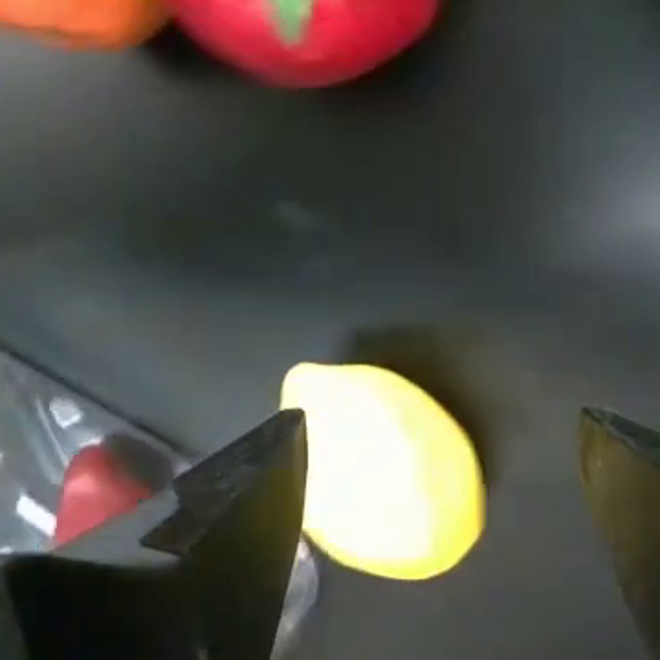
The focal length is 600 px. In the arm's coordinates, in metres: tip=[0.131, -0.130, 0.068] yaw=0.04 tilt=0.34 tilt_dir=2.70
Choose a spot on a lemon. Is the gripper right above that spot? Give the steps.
Lemon: pixel (384, 470)
Where the gripper would land: (511, 341)
Offset right in the image ≈ -0.030 m
Offset up in the image ≈ -0.032 m
Image right, in the arm's axes = (cos(yaw), sin(yaw)) = (cos(0.04), sin(0.04)) = (0.999, 0.040)
Image up, in the arm's axes = (-sin(yaw), cos(yaw)) = (-0.040, 0.999)
Move = offset right × image right + offset up × image up = -0.030 × (0.999, 0.040) + (-0.032) × (-0.040, 0.999) = (-0.029, -0.033) m
Goal = tip + move = (0.131, -0.130) + (-0.029, -0.033) = (0.102, -0.163) m
Length of the move = √((-0.029)² + (-0.033)²) = 0.044 m
Lined up (within 0.02 m)? 0.044 ≥ 0.02, so no
